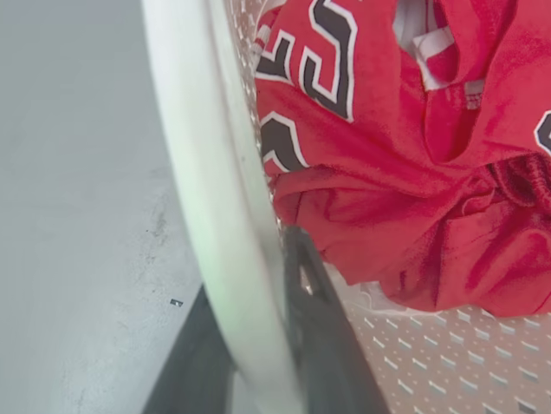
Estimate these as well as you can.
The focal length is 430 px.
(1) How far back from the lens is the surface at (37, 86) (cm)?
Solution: 33.8 cm, roughly.
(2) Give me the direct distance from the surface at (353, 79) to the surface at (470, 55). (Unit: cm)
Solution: About 4.9 cm.
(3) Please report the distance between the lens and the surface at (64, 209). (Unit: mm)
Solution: 346 mm.
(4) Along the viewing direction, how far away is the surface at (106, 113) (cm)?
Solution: Depth: 34.2 cm.
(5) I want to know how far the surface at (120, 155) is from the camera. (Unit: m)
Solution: Approximately 0.345 m.
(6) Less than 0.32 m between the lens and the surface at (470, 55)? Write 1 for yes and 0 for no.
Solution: 1
